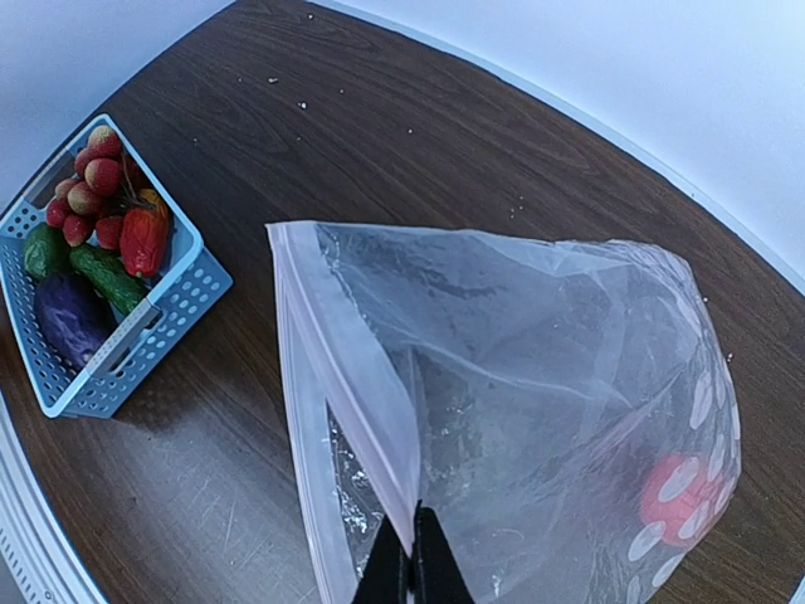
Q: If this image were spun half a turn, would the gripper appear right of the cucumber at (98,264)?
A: no
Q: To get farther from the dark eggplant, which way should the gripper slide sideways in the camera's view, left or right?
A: right
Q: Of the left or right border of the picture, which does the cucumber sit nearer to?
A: left
